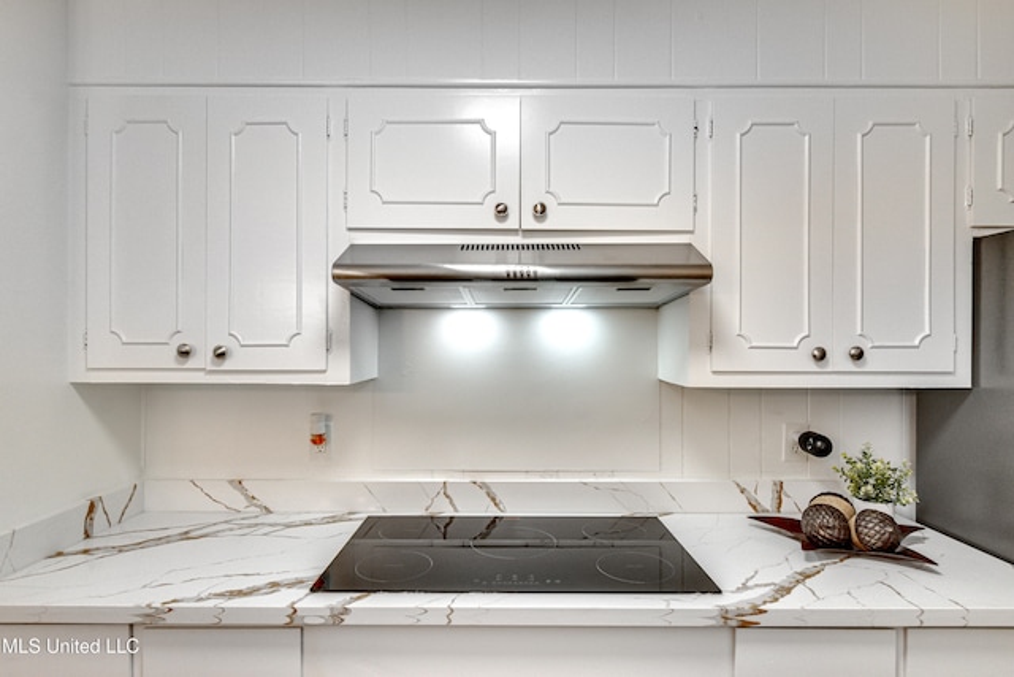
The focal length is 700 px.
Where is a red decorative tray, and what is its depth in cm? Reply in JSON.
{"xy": [808, 546], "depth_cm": 144.7}
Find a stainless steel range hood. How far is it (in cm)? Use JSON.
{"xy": [522, 275], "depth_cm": 132.1}
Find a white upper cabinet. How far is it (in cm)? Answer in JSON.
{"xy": [522, 162], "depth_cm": 149.3}
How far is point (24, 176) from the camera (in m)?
1.377
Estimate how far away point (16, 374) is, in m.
1.357
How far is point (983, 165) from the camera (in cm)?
149.4
